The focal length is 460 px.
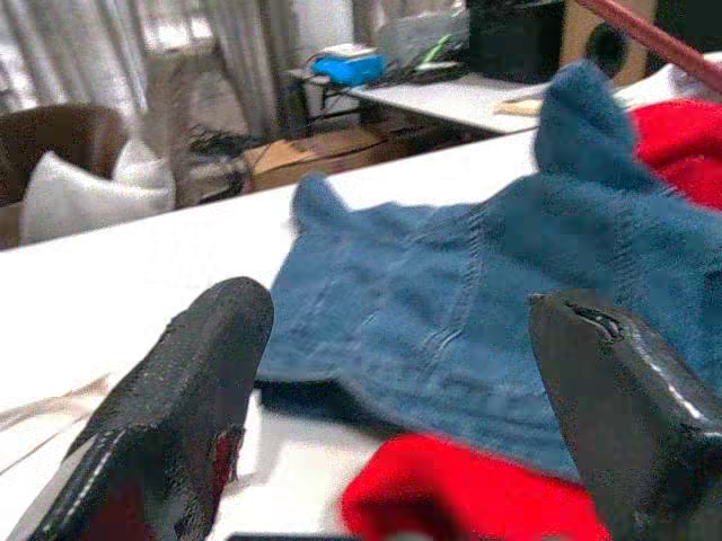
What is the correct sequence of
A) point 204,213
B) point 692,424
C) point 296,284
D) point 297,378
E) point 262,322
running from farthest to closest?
point 204,213 → point 296,284 → point 297,378 → point 262,322 → point 692,424

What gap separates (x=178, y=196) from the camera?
1.248 m

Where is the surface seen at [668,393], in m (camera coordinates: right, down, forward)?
(0.041, 0.017, 0.061)

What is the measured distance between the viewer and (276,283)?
1.336 feet

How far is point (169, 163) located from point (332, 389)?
1121 mm

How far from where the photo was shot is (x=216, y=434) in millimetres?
72

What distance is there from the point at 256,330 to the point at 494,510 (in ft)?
0.423

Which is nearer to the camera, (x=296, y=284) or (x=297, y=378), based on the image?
(x=297, y=378)

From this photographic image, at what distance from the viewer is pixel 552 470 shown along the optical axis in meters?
0.191

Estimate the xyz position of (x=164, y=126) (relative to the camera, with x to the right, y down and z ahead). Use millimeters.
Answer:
(-542, -393, 1244)

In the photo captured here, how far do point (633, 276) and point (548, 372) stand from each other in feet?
0.563

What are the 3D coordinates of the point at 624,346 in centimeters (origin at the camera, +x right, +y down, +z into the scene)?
(4.0, 1.2, 6.9)

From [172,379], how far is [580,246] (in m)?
0.251

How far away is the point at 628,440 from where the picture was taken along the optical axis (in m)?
0.066

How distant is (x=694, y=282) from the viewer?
210 mm

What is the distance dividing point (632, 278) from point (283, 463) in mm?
210

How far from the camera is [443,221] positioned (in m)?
0.423

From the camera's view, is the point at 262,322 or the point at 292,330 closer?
the point at 262,322

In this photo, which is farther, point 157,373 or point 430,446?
point 430,446

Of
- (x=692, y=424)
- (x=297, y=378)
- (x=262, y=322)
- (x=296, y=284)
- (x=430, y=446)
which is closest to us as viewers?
(x=692, y=424)

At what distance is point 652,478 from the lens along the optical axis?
6.2 cm

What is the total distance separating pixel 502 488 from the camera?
18.3cm

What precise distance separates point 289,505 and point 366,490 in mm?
71
